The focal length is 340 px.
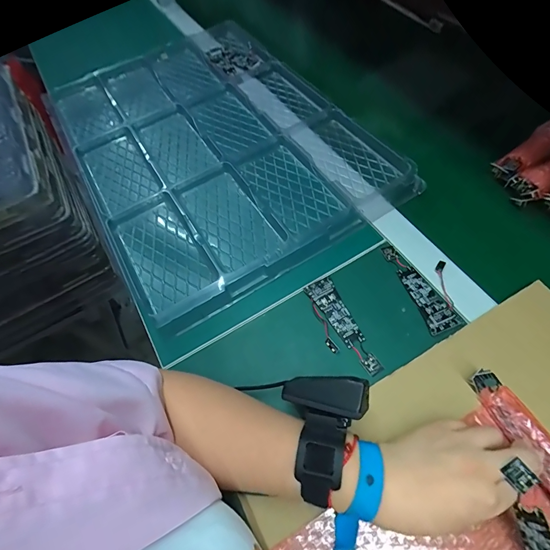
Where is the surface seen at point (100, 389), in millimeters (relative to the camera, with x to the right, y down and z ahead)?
(-117, 77, 226)

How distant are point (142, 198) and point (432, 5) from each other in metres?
0.811

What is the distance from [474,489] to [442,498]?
23 mm

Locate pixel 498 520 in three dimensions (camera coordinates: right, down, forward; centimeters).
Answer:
(17.9, 19.6, 27.1)

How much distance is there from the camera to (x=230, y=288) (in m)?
0.385

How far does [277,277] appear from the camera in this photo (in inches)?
15.92

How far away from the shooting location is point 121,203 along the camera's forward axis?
501 millimetres

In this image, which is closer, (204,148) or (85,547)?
(85,547)

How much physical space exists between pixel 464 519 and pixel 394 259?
0.829 feet

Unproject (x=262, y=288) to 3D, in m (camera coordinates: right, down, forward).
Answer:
(-0.015, 0.016, 0.402)

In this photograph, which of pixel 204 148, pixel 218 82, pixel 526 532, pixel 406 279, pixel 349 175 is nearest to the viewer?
pixel 526 532

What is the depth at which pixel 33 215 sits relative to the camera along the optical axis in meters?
0.510

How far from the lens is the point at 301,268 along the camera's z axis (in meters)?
0.415

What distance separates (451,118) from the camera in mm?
913

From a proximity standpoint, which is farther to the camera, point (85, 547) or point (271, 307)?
point (271, 307)

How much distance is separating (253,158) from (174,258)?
19.5 centimetres

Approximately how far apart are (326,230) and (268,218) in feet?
0.275

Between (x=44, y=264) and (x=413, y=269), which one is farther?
(x=44, y=264)

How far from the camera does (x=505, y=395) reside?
306mm

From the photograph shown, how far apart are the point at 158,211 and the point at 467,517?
0.455 meters

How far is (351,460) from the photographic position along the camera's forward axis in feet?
0.833

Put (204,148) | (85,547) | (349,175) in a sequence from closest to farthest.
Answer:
(85,547)
(349,175)
(204,148)

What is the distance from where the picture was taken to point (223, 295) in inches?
15.03
